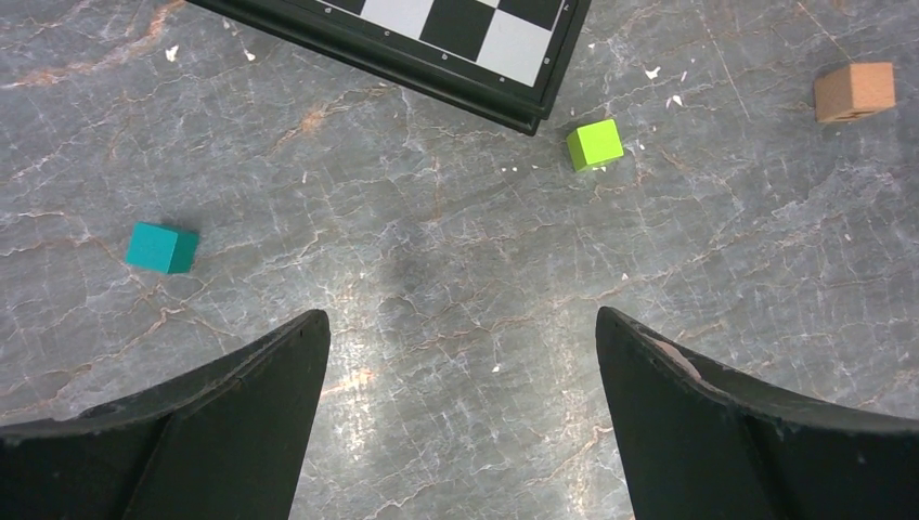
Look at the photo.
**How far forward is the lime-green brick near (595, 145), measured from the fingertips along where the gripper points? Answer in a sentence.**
Only counting the approach direction, the lime-green brick near (595, 145) is forward of the fingertip plane by 160 mm.

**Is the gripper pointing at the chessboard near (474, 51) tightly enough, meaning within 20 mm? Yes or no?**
Yes

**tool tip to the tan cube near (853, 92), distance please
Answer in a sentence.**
The gap between the jaw tips and the tan cube near (853, 92) is about 322 mm.

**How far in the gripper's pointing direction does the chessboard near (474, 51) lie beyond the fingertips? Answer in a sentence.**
In the pointing direction, the distance still to close between the jaws and the chessboard near (474, 51) is 186 mm.

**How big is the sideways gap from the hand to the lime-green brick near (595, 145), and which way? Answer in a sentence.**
To be in line with the lime-green brick near (595, 145), the fingertips should slide 83 mm to the right.

